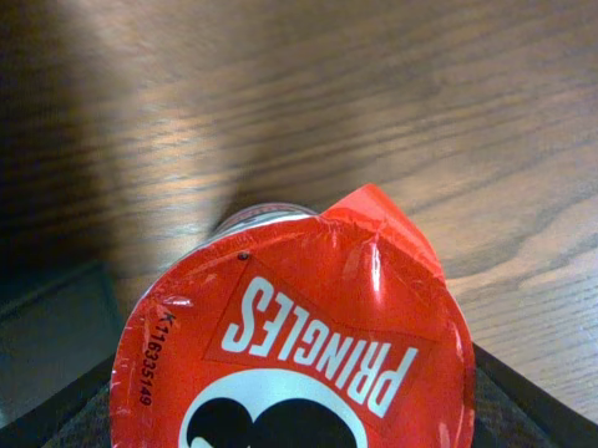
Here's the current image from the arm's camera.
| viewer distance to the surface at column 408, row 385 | 3.0 in |
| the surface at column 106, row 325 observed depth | 6.6 in |
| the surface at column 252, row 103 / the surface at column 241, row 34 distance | 1.1 in |
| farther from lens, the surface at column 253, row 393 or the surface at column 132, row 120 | the surface at column 132, row 120 |
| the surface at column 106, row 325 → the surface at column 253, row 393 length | 4.7 in |
